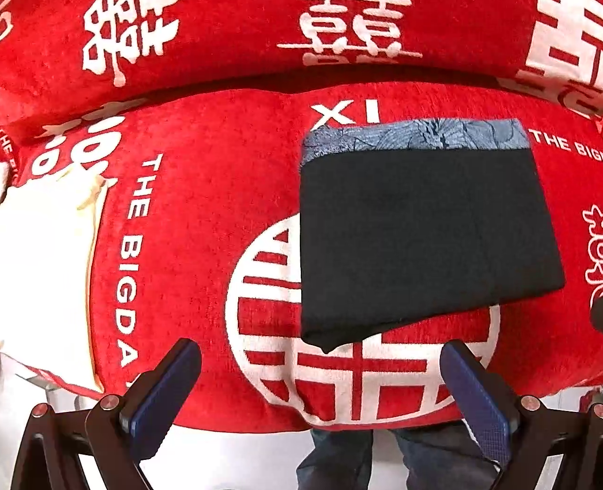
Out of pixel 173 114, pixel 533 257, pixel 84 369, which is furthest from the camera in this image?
pixel 173 114

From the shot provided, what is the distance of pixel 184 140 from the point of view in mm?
385

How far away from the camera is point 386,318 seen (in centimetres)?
23.0

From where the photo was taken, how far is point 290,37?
325 mm

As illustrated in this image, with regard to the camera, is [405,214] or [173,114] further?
[173,114]

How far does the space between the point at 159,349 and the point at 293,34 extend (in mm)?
441

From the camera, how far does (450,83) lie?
14.75 inches

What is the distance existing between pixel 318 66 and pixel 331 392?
455 millimetres

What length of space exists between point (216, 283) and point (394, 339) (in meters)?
0.20

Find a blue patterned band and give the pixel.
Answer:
(412, 136)

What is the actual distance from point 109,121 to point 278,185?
39.1 cm

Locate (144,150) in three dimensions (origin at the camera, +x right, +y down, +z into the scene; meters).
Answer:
(-0.248, -0.149, 0.388)

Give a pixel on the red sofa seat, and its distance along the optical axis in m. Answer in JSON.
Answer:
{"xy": [187, 228], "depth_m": 0.339}

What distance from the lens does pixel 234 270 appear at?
32.3cm

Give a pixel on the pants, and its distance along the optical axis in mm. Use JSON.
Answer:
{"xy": [422, 238], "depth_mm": 239}

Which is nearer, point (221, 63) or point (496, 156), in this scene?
point (496, 156)

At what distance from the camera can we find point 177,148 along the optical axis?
0.38 m

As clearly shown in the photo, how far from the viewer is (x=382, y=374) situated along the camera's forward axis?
27.8 cm

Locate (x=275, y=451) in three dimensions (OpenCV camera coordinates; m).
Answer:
(-0.084, 0.584, 0.671)

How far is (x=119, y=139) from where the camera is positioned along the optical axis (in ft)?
1.33
